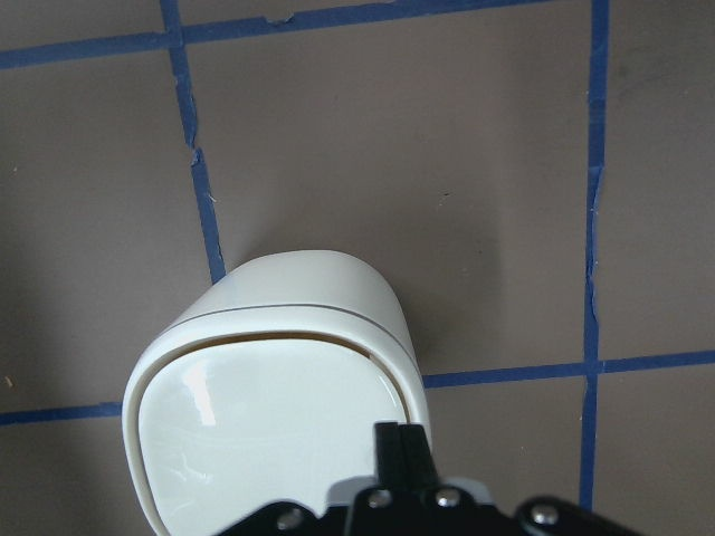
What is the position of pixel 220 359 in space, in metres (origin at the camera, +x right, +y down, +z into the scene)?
(-0.057, 0.037, 0.204)

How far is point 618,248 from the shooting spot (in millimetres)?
329

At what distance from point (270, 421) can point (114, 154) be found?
0.201 meters

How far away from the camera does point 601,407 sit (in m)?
0.362

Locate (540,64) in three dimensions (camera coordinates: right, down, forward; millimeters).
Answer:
(102, -116, 298)

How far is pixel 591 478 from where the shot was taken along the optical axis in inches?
14.90

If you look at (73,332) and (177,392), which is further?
(73,332)

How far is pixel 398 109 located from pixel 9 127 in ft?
0.768

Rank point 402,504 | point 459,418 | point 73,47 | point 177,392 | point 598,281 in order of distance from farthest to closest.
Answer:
point 459,418, point 598,281, point 73,47, point 177,392, point 402,504

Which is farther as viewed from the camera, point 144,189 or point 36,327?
point 36,327

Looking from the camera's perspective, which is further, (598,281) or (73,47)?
(598,281)

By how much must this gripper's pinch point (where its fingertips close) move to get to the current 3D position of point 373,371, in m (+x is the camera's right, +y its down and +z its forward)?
(-0.007, -0.017, 0.047)

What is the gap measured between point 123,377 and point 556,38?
352 mm

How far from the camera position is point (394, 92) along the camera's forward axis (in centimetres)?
30.3

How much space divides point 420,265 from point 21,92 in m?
0.262

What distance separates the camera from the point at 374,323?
0.220 metres

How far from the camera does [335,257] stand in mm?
315

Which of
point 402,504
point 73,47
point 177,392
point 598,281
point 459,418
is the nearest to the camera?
point 402,504

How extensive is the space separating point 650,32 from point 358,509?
0.308m

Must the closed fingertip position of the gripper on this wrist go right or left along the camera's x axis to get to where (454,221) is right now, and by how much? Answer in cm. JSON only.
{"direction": "right", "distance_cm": 4.6}

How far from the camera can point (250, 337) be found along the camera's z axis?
8.01 inches

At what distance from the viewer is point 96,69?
299 mm

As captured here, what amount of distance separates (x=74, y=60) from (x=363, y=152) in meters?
0.176

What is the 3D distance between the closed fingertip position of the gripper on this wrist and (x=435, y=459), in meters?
0.234

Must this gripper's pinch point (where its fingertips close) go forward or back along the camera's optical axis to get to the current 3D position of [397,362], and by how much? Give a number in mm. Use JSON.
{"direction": "forward", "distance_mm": 50}

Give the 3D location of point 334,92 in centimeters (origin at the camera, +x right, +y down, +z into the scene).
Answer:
(-1.7, -10.1, 30.3)

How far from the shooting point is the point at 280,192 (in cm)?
32.1
